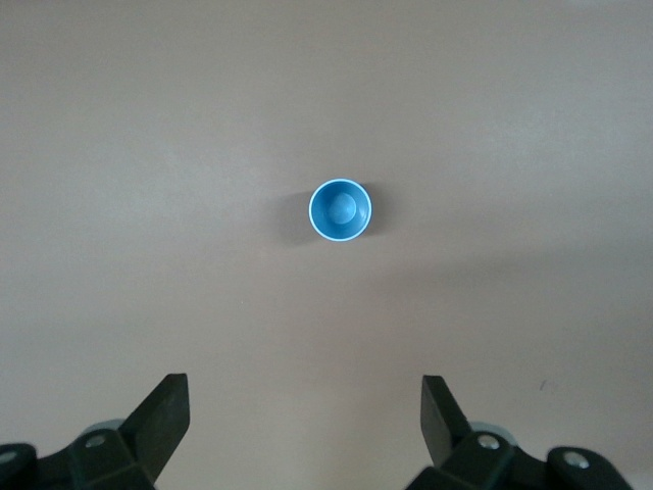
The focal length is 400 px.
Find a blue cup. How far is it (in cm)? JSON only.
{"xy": [341, 204], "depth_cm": 57.6}
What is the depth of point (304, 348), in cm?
62.3
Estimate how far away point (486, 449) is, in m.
0.102
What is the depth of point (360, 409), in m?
0.634
